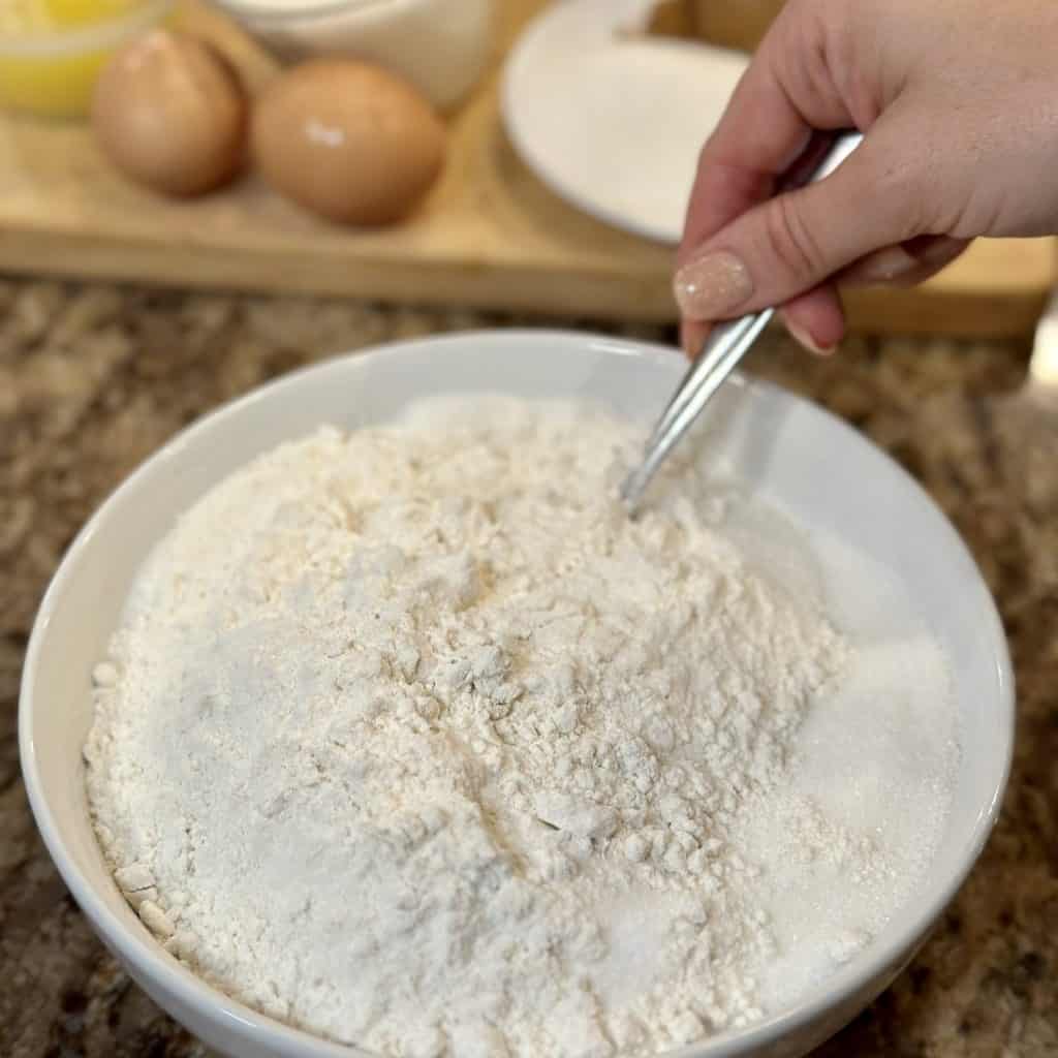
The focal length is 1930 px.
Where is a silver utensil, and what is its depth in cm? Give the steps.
Pixel: (713, 364)
Edges: (627, 507), (856, 132)
Apparent size = sqrt((856 - 627)**2 + (507 - 132)**2) = 439 px
Actual size ~ 10.2 cm
Depth = focal length * actual size / apparent size = 1930 * 10.2 / 439 = 44.8 cm
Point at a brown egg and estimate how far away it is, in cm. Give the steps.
Pixel: (347, 139)
Edges: (256, 111), (438, 172)
Apparent size = sqrt((438 - 256)**2 + (172 - 111)**2) = 192 px
Actual size ~ 5.5 cm
Depth = focal length * actual size / apparent size = 1930 * 5.5 / 192 = 55.3 cm
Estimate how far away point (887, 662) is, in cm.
42.6
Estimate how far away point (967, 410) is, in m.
0.552
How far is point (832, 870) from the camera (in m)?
0.387
